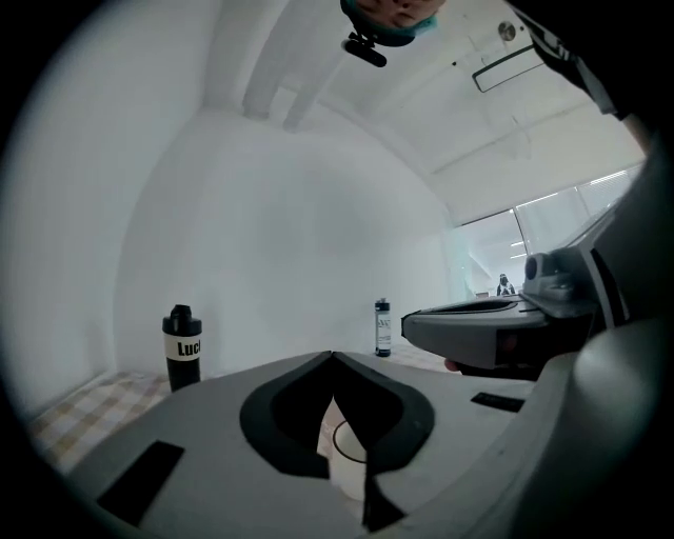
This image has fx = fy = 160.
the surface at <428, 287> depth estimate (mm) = 1141
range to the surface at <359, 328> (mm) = 693
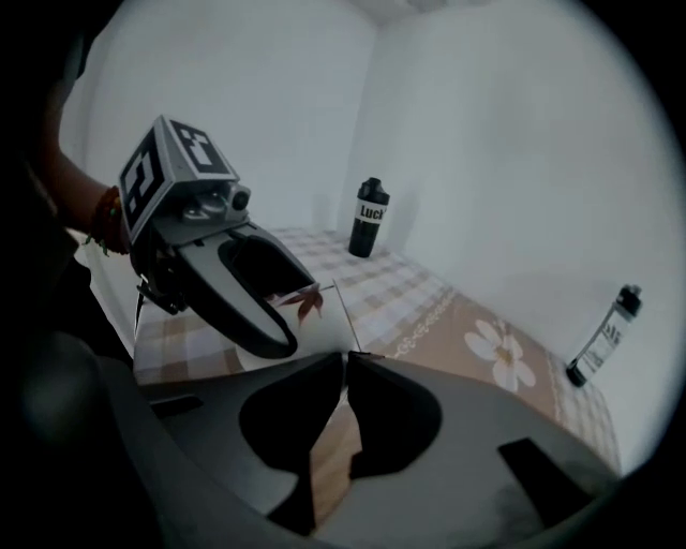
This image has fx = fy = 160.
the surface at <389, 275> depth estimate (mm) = 404
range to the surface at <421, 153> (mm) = 413
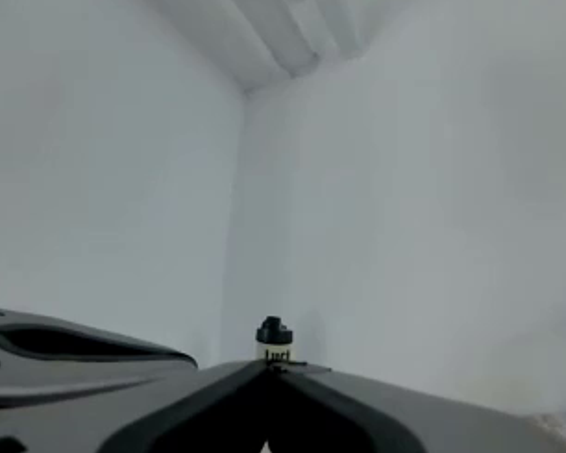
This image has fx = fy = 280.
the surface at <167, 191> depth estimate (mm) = 779
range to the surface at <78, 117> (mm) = 561
